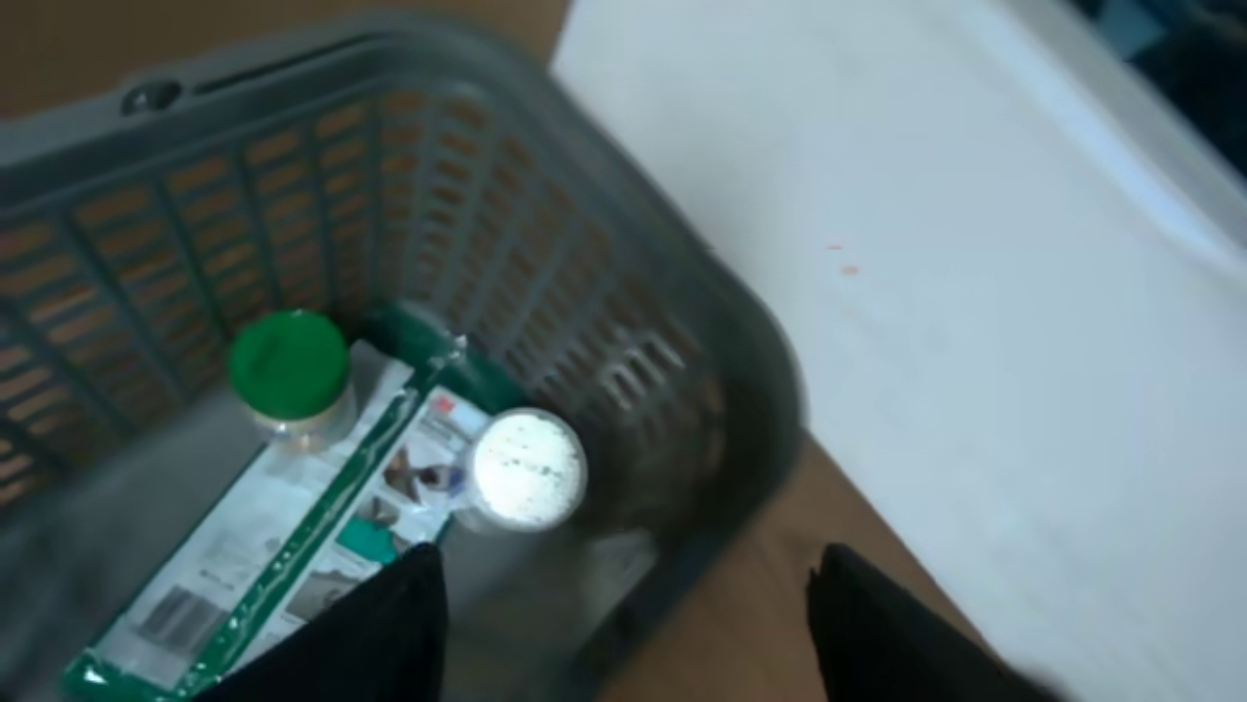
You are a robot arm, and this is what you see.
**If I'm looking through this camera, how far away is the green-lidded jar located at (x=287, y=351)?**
Roughly 15.3 in

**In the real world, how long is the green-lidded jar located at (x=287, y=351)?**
Roughly 3.7 in

